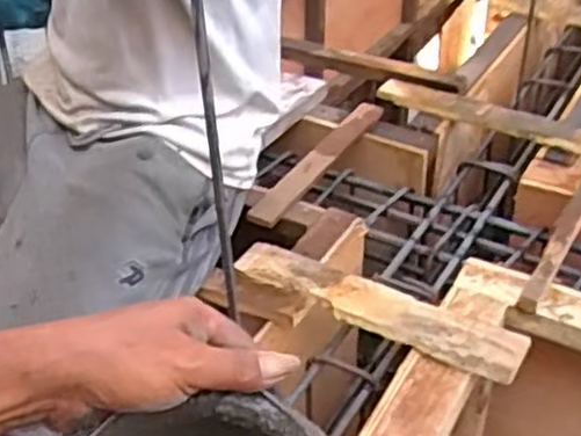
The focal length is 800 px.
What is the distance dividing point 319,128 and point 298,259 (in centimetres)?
34.2

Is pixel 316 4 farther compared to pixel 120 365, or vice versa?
pixel 316 4

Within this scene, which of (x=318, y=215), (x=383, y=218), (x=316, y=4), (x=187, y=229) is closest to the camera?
(x=187, y=229)

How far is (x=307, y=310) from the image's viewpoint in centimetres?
91.5

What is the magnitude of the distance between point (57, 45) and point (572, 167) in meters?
0.744

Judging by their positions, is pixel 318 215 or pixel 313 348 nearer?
pixel 313 348

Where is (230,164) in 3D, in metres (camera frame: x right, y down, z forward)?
(-0.072, -0.064, 0.958)

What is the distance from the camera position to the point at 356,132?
122.9 cm

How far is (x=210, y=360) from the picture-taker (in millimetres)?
433

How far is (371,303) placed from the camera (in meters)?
0.924

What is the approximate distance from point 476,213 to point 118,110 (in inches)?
20.38

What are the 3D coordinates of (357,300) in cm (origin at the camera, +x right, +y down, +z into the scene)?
(7.8, 9.6, 93.0)

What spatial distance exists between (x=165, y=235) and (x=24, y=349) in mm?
504

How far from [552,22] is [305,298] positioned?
99.0 centimetres

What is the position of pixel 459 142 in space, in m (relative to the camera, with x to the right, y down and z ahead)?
(0.271, -0.122, 1.287)

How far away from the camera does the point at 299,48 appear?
1.459m

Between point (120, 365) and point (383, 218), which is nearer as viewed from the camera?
point (120, 365)

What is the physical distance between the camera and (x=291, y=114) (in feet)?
4.160

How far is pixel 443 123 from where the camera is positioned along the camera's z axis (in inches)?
49.43

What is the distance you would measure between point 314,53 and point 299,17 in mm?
504

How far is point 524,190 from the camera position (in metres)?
1.156

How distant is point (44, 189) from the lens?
36.56 inches

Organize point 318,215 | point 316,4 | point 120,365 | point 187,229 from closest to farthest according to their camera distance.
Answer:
point 120,365 < point 187,229 < point 318,215 < point 316,4
